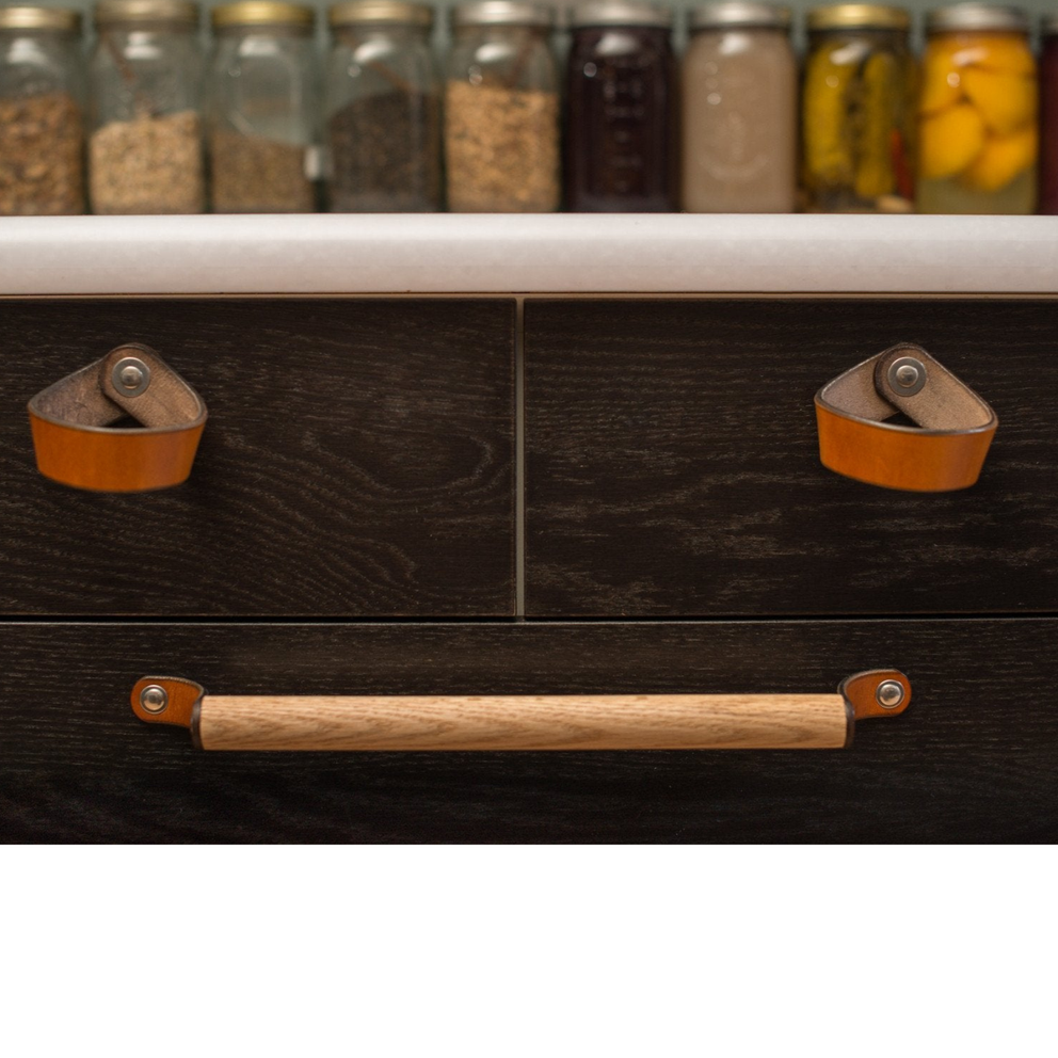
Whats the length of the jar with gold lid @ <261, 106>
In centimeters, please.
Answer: 16.7 centimeters
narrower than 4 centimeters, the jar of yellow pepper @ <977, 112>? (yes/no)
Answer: no
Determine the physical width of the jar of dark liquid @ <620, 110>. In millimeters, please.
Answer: 80 millimeters
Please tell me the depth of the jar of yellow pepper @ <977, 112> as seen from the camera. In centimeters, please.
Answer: 146.0 centimeters
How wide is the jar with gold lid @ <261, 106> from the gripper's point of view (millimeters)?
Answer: 88 millimeters
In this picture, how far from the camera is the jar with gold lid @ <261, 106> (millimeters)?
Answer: 1482 millimeters
